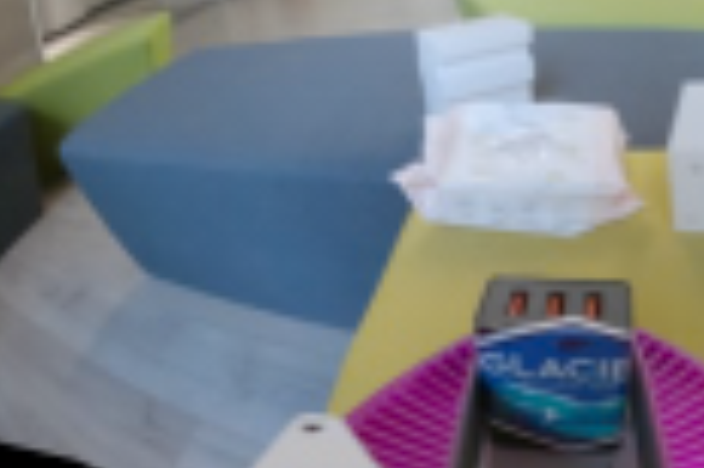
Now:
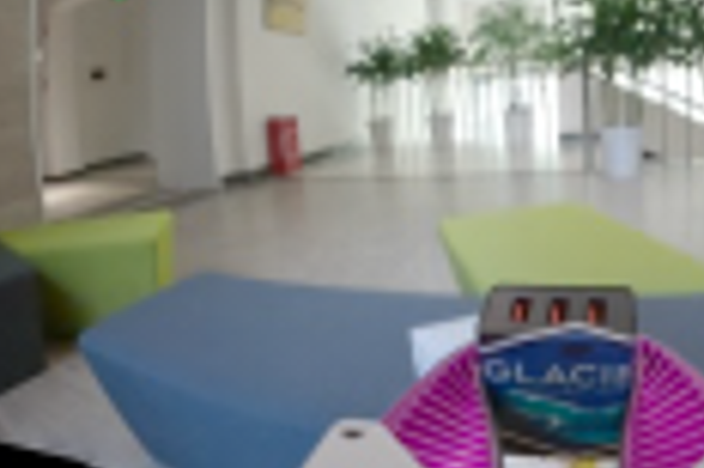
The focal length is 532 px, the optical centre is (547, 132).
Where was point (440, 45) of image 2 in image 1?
out of view
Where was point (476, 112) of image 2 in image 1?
out of view
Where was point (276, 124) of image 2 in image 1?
out of view
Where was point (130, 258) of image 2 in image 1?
[125, 65]
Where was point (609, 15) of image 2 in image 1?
out of view
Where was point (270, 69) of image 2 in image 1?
out of view
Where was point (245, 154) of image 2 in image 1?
out of view
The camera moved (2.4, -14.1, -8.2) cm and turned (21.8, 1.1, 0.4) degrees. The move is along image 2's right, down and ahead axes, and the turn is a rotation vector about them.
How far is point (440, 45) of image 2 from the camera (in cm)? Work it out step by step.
Match in image 1: out of view, so can't triangulate
Estimated depth ~ 604.0 cm
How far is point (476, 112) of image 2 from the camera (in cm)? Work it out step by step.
Match in image 1: out of view, so can't triangulate
Estimated depth ~ 619.7 cm
